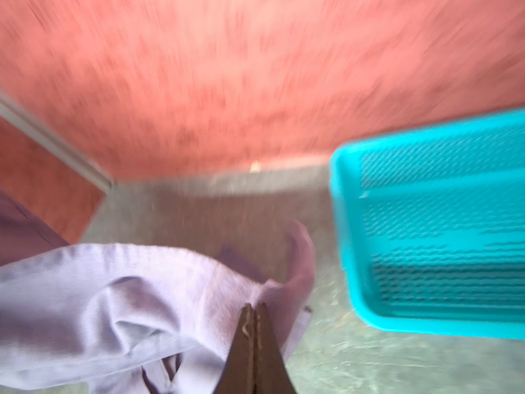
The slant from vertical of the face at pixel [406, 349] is 90 deg.
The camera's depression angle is 51 deg.
